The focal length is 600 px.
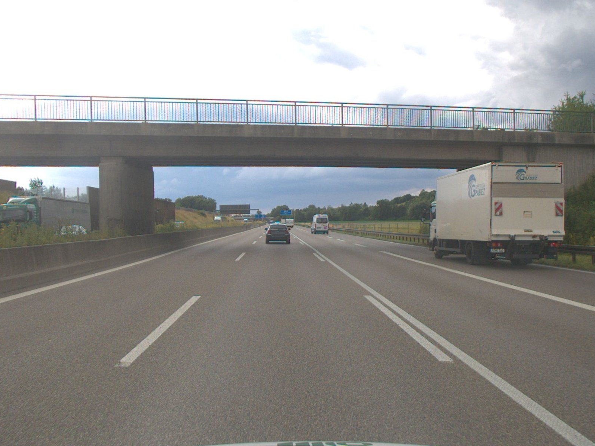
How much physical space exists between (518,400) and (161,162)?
31515 mm

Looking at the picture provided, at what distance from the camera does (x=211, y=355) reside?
6.90 metres

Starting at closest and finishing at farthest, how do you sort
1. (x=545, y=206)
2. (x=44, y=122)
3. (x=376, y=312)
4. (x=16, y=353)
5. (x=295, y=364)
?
(x=295, y=364) → (x=16, y=353) → (x=376, y=312) → (x=545, y=206) → (x=44, y=122)

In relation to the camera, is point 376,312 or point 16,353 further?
point 376,312

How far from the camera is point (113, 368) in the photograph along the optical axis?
630 cm

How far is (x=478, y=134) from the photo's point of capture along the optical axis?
32.9 meters

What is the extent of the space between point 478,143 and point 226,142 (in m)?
14.1

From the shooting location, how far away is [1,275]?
1295cm

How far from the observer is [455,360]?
6631mm

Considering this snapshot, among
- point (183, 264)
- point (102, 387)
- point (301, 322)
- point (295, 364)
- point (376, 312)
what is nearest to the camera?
point (102, 387)

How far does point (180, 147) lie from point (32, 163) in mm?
9275

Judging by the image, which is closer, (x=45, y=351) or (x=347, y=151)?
(x=45, y=351)

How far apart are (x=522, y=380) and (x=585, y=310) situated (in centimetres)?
553

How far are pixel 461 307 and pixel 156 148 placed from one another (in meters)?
22.5

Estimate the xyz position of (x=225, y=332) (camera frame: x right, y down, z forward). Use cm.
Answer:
(-100, 145, 836)

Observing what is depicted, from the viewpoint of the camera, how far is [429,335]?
8.07m

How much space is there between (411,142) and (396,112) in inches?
77.6

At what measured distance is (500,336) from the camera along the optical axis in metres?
8.10

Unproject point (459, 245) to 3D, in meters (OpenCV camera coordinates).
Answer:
(6.72, 0.89, 24.98)

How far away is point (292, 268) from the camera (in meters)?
20.1

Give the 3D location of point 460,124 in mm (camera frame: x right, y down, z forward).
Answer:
(8868, -5096, 32648)

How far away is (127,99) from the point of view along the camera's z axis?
28907 mm

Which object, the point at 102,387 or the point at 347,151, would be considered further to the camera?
the point at 347,151
